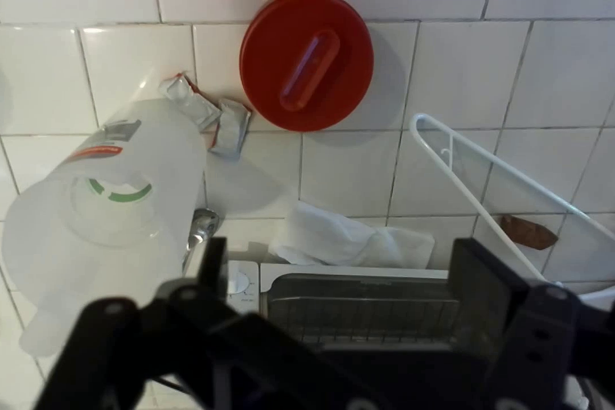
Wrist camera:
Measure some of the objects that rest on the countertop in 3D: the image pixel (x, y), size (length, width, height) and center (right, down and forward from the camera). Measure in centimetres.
- white paper towel: [309, 235], [19.6, 7.2, 2.0], [5.7, 5.0, 53.5] cm

